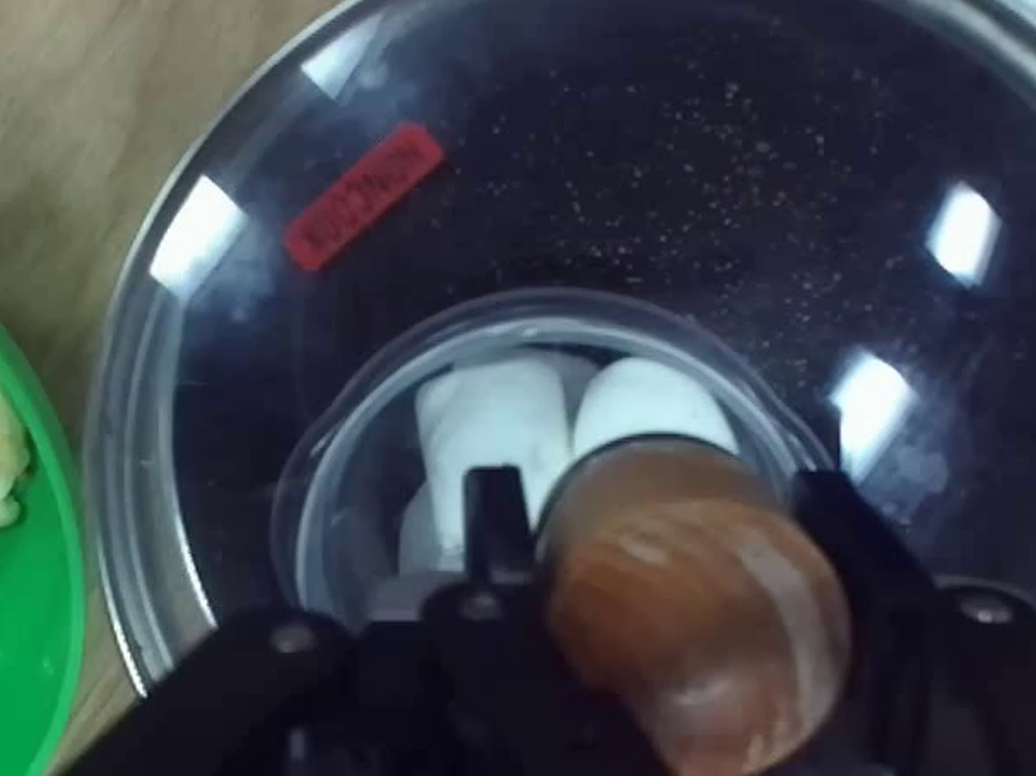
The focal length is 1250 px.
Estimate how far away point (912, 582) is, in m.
0.136
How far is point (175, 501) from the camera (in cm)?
19.9
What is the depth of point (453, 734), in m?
0.111
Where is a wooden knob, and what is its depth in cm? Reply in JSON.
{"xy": [694, 600], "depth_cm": 13.2}
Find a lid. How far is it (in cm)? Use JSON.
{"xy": [703, 113], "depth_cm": 17.8}
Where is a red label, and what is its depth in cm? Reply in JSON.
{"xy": [407, 156], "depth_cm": 18.5}
